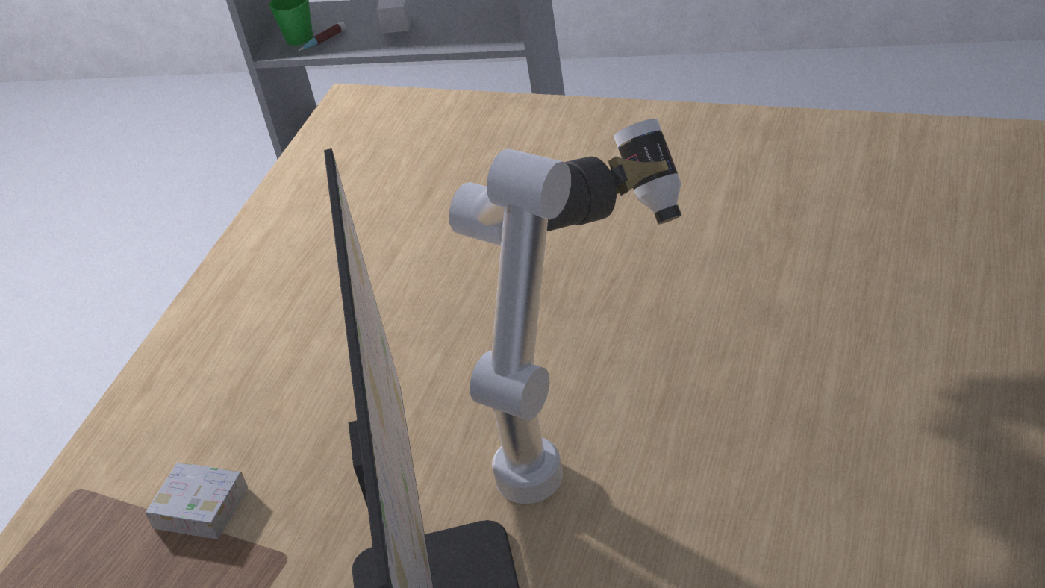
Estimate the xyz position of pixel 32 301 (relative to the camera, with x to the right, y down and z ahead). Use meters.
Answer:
(-1.239, 0.018, 3.274)

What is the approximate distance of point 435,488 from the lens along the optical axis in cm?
146.4

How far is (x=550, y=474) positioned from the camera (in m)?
1.41

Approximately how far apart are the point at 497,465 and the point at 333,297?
43.1 cm

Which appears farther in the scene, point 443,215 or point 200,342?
point 443,215

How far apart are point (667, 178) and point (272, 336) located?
1.870 ft

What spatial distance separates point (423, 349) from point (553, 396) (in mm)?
195

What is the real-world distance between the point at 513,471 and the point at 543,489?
1.52 inches

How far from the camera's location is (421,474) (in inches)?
58.36

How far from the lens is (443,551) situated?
1.38 m

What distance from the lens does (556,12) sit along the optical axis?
369.1cm

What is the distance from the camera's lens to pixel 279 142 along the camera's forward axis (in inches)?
102.71

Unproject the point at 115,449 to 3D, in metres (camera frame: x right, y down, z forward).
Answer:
(-0.498, 0.190, 1.585)

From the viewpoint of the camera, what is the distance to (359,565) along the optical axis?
4.539ft

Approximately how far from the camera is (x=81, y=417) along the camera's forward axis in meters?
2.92

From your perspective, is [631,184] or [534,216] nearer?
[534,216]
